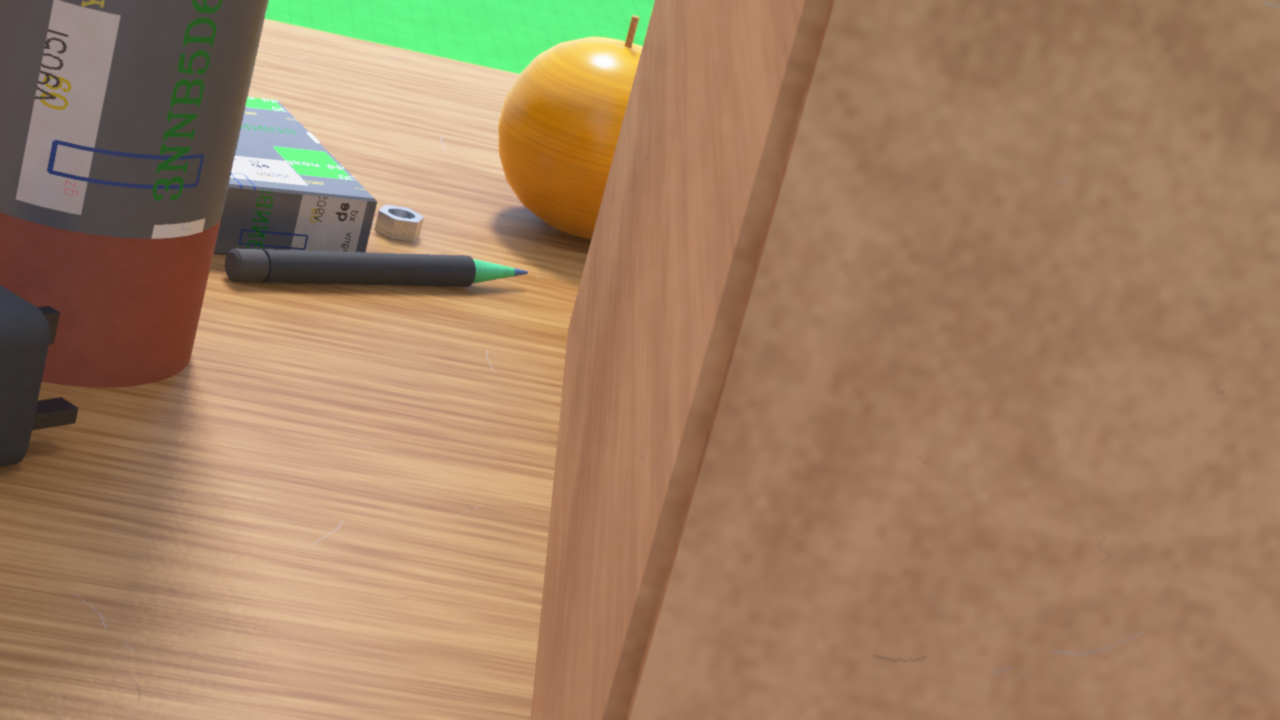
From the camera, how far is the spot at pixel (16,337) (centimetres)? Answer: 61.5
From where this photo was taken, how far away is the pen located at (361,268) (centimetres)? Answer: 80.6
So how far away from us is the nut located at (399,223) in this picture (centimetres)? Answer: 85.8
